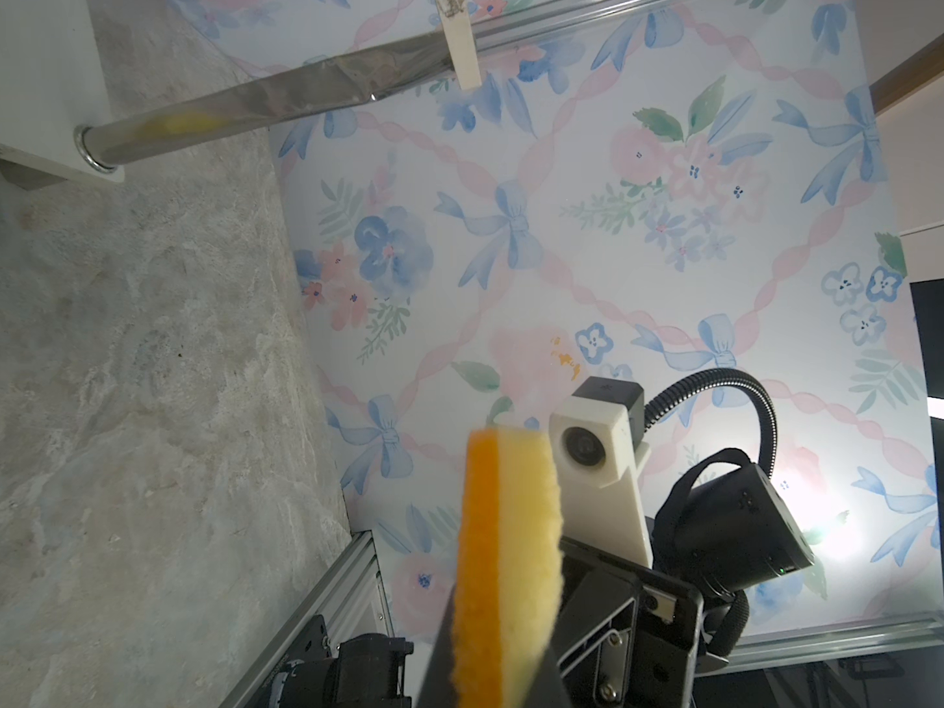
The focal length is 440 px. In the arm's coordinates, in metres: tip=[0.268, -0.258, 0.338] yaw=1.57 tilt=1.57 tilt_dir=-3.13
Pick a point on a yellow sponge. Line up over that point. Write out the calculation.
Yellow sponge: at (496, 681)
Where the gripper would land: left of the picture
Offset right in the picture ≈ -0.013 m, ignoring height (the point only appears right of the landing spot because of the viewpoint)
Offset up in the picture ≈ -0.022 m
Picture right, in the arm's axes = (cos(yaw), sin(yaw)) = (cos(1.57), sin(1.57)) = (0.001, 1.000)
Picture up, in the arm's axes = (-sin(yaw), cos(yaw)) = (-1.000, 0.001)
Move = offset right × picture right + offset up × picture up = -0.013 × (0.001, 1.000) + (-0.022) × (-1.000, 0.001) = (0.022, -0.013) m
Goal = tip + move = (0.268, -0.258) + (0.022, -0.013) = (0.290, -0.271) m
Length of the move = √(0.022² + (-0.013)²) = 0.026 m
Lined up already (within 0.02 m)? 0.026 ≥ 0.02, so no
